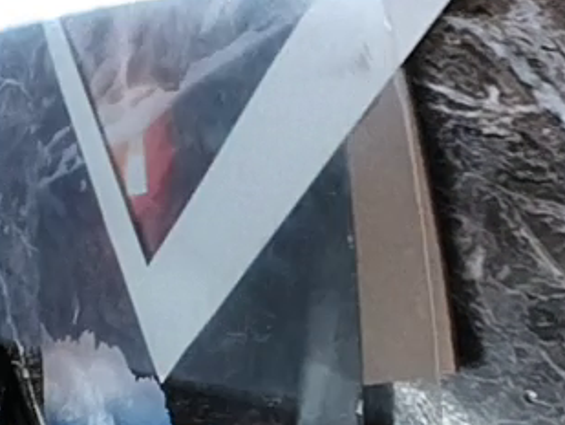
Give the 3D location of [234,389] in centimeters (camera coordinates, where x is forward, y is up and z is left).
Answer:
(23.6, -6.8, 1.8)

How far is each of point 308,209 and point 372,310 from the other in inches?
1.71

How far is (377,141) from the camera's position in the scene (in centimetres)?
18.9

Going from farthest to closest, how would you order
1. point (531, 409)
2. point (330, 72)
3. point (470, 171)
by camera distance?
point (330, 72), point (470, 171), point (531, 409)

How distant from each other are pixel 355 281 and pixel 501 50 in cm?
8.2

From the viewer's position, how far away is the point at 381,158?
0.19 metres

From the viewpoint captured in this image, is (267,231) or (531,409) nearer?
(531,409)

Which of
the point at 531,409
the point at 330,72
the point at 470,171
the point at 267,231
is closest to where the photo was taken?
the point at 531,409

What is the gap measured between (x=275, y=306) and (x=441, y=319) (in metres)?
0.07

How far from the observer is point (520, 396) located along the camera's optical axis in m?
0.15

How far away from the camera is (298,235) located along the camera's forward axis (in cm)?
21.4

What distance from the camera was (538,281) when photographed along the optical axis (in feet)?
0.49

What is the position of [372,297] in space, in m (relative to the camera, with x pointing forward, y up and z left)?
(0.186, -0.025, -0.027)

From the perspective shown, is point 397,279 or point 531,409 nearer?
point 531,409

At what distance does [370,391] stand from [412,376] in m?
0.02

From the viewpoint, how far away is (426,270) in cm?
17.2

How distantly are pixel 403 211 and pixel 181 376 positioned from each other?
138 millimetres

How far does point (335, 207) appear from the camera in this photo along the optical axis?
7.92 inches

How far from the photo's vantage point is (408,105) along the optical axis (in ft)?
0.59

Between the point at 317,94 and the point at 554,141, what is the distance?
3.37 inches

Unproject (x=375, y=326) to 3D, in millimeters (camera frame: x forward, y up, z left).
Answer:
(185, -34, -28)

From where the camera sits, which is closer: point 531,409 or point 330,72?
point 531,409

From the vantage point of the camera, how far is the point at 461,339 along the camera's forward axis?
6.58 inches
